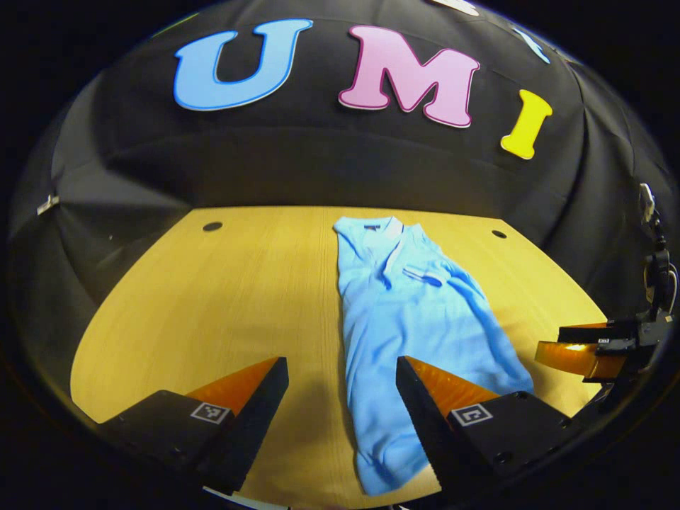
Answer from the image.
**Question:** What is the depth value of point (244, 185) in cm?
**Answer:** about 55.2 centimetres

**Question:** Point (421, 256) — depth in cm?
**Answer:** about 41.9 centimetres

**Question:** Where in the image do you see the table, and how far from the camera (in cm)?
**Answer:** (204, 297), 30.7 centimetres

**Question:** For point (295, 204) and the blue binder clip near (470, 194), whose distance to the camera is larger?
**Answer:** This photo doesn't show any blue binder clip.

